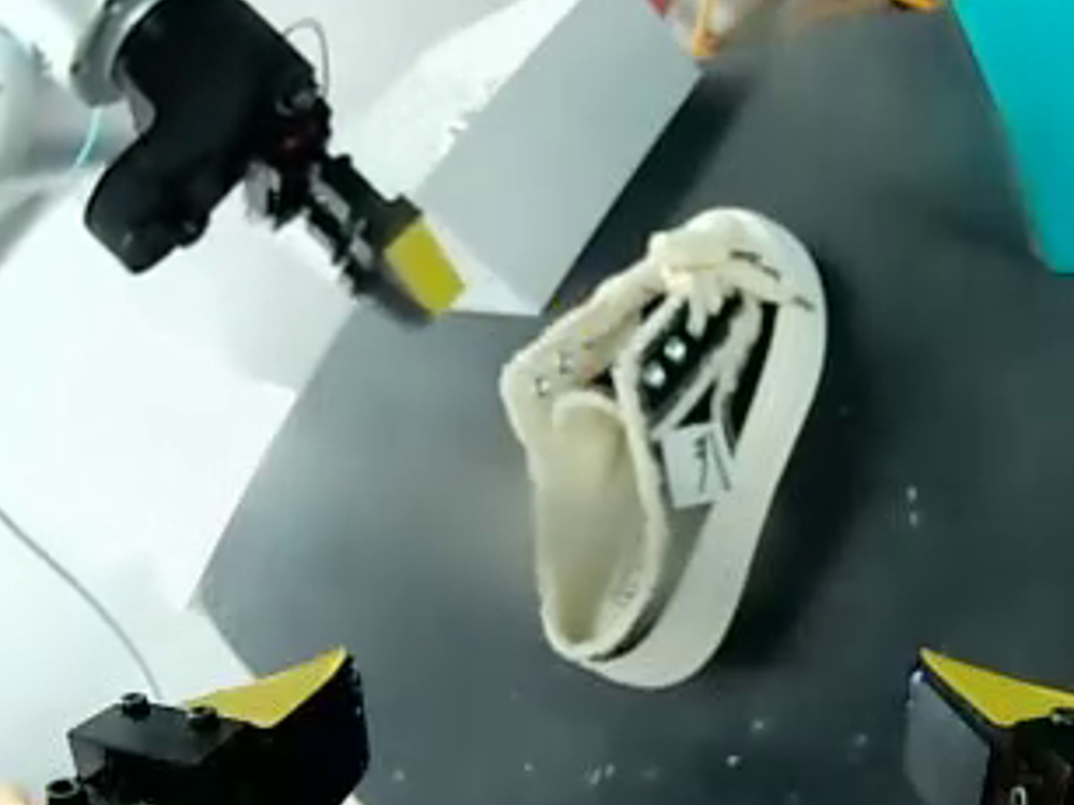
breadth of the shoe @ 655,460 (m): 0.14
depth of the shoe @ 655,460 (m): 0.30
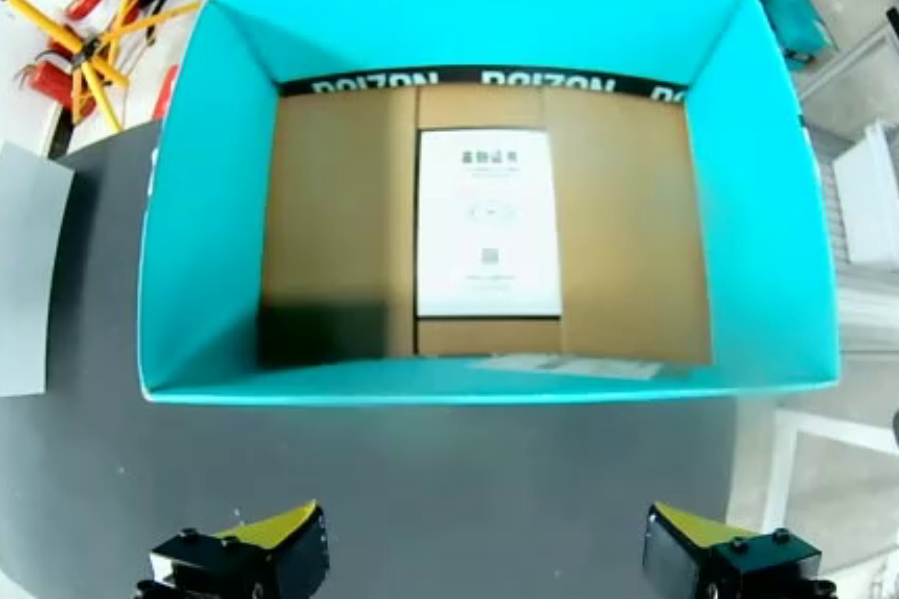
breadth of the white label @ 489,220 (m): 0.11
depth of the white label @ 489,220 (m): 0.35
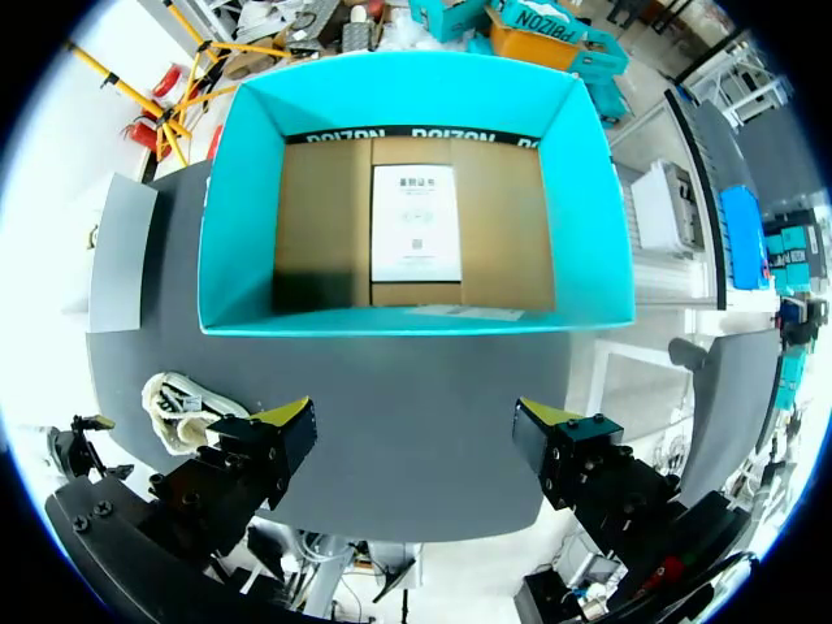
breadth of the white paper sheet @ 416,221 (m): 0.11
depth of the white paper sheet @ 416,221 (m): 0.35
